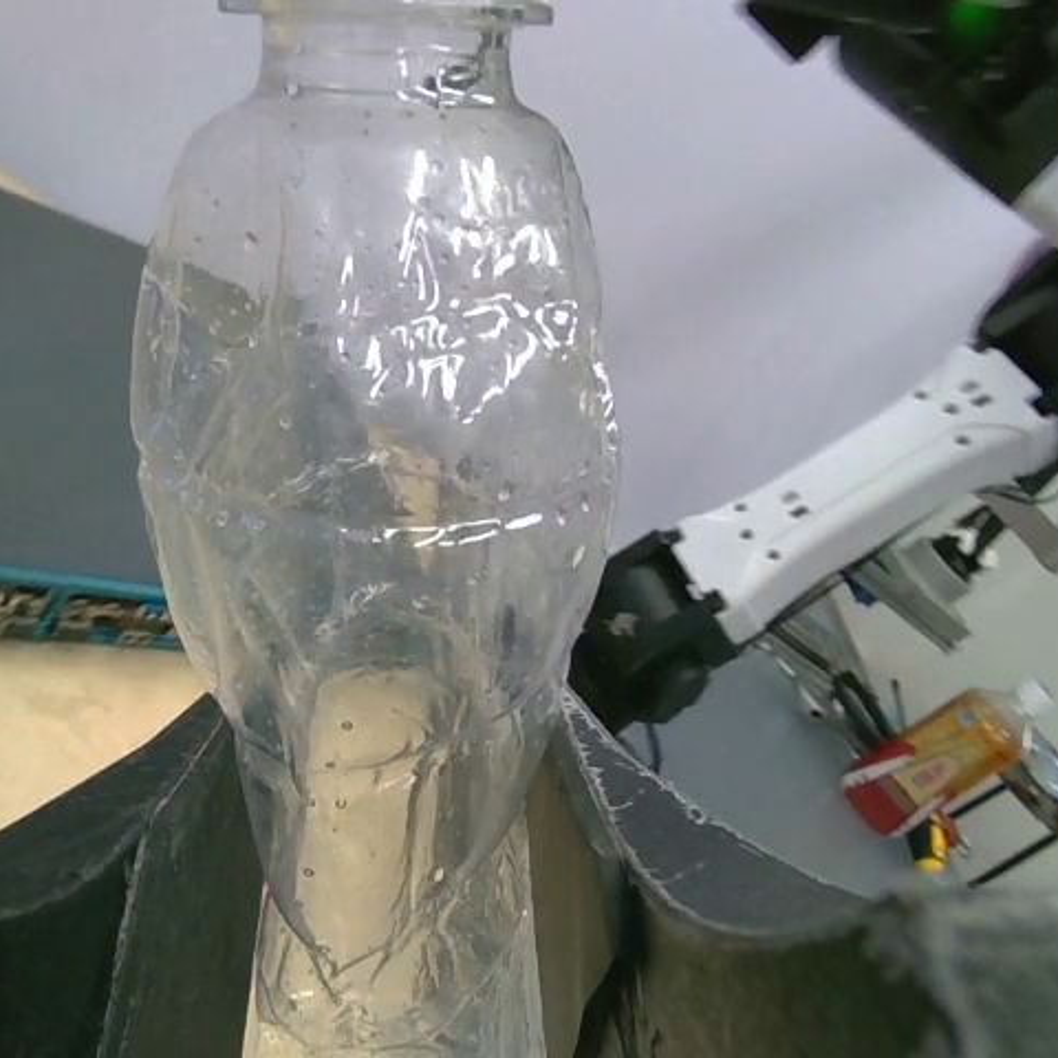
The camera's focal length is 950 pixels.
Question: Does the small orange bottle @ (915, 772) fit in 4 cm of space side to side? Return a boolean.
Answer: False

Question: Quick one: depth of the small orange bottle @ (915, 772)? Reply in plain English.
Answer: Its depth is about 81.3 cm.

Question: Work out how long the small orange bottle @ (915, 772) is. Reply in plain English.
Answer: It's 18.5 cm long.

